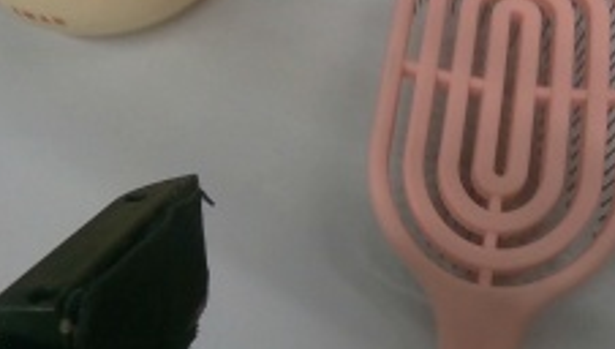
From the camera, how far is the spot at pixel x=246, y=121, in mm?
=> Estimated at 203 mm.
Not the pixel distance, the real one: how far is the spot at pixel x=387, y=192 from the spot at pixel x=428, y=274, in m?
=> Somewhere around 0.024 m.
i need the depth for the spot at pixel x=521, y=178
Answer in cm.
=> It's 15.2 cm away.
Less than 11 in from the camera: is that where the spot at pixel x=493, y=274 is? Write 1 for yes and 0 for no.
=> 1
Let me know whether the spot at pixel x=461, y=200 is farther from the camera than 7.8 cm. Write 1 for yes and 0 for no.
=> 1
